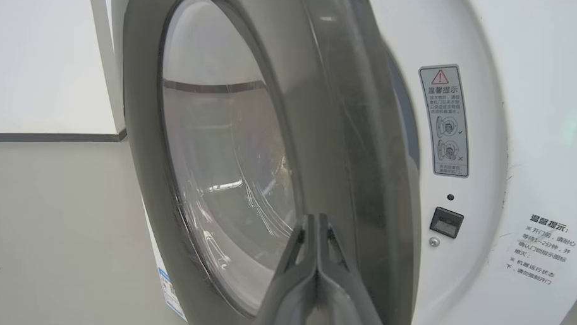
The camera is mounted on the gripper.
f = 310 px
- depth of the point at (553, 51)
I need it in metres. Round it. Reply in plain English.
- The estimated depth of the point at (553, 51) from the camera is 0.18 m.
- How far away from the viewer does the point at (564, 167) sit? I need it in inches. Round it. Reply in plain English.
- From the lens, the point at (564, 167) is about 7 in away.
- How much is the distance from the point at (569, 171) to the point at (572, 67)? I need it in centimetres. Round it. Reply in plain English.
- Measured in 3D, the distance from the point at (569, 171) to the point at (572, 67) is 6 cm.
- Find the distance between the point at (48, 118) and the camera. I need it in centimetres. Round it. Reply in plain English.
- From the lens, the point at (48, 118) is about 133 cm away.
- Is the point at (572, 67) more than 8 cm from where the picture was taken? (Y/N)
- Y
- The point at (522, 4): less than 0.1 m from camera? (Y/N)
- N
